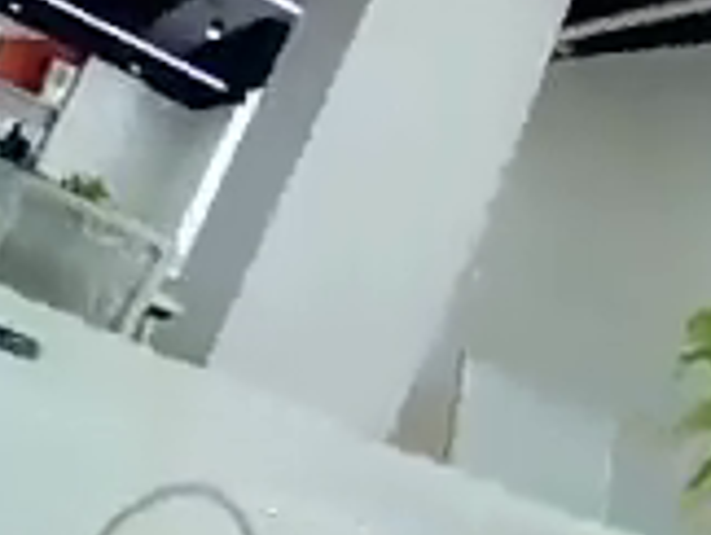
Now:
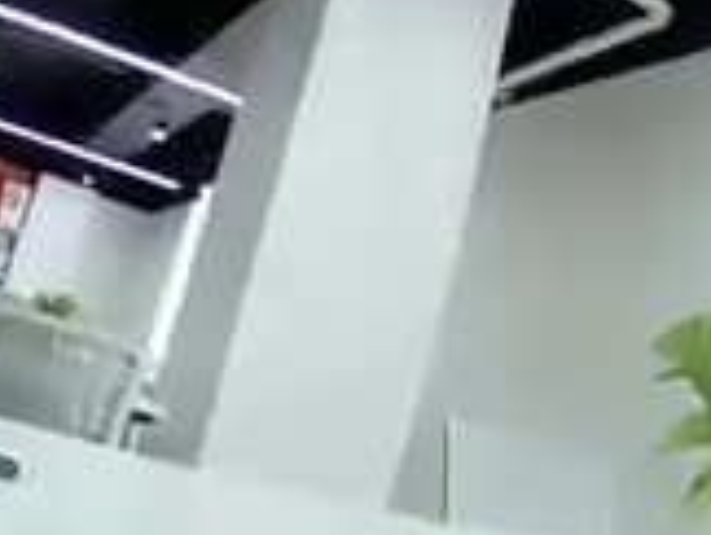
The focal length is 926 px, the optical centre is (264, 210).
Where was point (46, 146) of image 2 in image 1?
[98, 30]
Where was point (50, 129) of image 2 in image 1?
[105, 13]
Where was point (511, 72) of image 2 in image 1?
[575, 25]
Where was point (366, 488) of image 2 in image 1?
[372, 415]
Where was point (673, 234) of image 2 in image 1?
[710, 213]
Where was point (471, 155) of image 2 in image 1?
[524, 102]
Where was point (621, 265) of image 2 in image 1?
[653, 235]
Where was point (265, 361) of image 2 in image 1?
[288, 274]
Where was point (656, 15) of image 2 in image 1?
out of view
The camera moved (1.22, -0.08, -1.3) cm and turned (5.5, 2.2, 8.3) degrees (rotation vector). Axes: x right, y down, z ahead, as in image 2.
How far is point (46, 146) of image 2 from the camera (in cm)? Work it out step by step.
In image 1: (98, 30)
Lens distortion: small
With the camera's turn undone = (98, 30) rotated by (-5.5, -2.2, -8.3) degrees = (46, 148)
Disparity in y = 148 - 146 = 2 px, too small to triangulate
Depth ~ 508.4 cm
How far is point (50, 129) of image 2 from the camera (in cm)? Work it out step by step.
In image 1: (105, 13)
Lens distortion: small
With the camera's turn undone = (105, 13) rotated by (-5.5, -2.2, -8.3) degrees = (51, 130)
Disparity in x = 51 - 50 = 1 px, too small to triangulate
Depth ~ 510.6 cm
